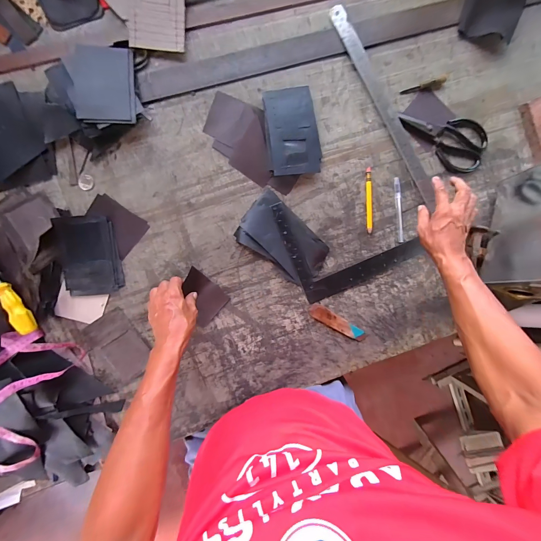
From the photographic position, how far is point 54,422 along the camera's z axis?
0.478m

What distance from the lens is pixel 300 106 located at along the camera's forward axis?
0.499 m

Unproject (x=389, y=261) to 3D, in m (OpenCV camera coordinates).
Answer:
(0.248, -0.019, 0.561)

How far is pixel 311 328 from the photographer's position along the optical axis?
551mm

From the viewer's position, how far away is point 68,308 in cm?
48.3

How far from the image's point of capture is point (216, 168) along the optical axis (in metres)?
0.503

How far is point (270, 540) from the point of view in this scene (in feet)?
0.670

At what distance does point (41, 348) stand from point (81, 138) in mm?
367

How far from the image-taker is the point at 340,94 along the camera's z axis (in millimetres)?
526

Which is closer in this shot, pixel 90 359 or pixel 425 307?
pixel 90 359

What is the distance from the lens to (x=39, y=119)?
1.464 ft

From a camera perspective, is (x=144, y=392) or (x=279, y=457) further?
(x=144, y=392)

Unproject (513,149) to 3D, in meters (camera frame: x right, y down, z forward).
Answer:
(0.527, -0.263, 0.587)

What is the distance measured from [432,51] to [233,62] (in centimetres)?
40.4

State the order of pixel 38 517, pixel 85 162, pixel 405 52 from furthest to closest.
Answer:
pixel 38 517
pixel 405 52
pixel 85 162

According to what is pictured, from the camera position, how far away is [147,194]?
1.609 feet

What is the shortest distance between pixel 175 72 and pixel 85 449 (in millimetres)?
707

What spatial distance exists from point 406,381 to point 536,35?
5.133ft

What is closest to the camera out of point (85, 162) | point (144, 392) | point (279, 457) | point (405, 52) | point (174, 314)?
point (279, 457)

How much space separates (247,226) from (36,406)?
48.5 centimetres

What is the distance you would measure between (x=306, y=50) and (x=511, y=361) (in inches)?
23.71

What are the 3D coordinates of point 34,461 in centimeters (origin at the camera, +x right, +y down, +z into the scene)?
(-41.4, 33.5, 47.5)

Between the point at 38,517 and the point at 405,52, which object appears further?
the point at 38,517
